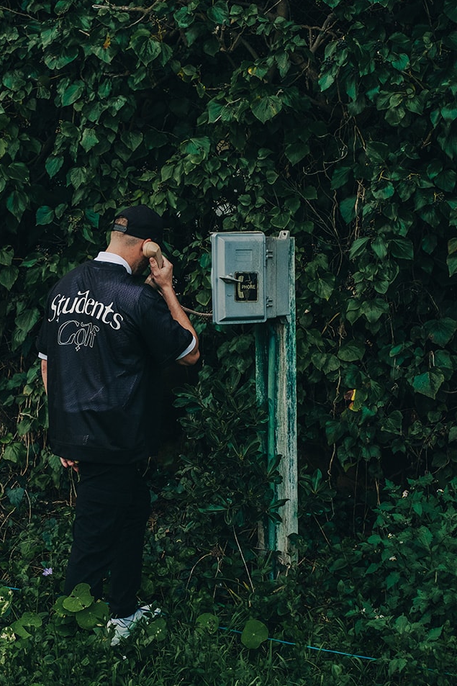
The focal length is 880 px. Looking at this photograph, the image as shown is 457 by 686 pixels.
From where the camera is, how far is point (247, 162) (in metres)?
4.25

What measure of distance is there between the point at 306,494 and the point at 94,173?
1.97 meters

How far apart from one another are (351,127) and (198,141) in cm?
73

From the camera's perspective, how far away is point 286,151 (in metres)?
4.20

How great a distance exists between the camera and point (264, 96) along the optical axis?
412 cm

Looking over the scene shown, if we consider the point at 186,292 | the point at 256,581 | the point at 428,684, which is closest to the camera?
the point at 428,684

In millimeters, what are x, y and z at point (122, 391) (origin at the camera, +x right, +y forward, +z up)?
(-422, 3489, -195)

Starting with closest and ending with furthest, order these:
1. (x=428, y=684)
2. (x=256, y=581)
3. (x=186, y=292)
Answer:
(x=428, y=684)
(x=256, y=581)
(x=186, y=292)

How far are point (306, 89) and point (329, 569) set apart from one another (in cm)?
228

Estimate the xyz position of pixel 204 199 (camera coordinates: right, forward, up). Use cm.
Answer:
(-13, 450, 73)

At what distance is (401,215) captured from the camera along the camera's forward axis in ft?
12.9

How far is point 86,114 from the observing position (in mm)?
4523

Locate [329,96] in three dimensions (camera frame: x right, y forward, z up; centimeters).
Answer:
(47, 423, 116)

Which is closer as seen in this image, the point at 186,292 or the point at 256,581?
the point at 256,581

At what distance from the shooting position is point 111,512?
3535mm

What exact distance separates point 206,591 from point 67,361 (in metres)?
1.22

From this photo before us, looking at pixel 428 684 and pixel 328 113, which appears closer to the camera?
pixel 428 684

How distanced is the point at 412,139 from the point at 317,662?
228 centimetres

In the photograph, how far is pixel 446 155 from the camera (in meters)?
3.92

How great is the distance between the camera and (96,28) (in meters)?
4.42

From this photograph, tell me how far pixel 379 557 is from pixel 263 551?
20.9 inches

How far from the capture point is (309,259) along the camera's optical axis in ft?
14.4
